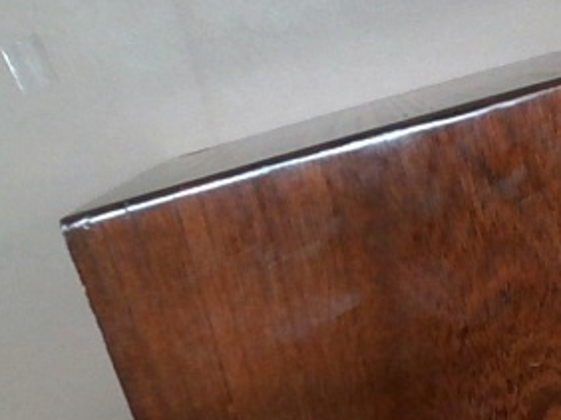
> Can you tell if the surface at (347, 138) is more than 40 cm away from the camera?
no
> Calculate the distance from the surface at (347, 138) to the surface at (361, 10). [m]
I get 0.209 m.
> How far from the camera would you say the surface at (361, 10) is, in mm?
That's 461 mm.
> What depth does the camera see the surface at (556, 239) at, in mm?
I'd say 274 mm.
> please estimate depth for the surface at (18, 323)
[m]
That's 0.499 m.
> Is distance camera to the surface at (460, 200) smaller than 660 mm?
yes
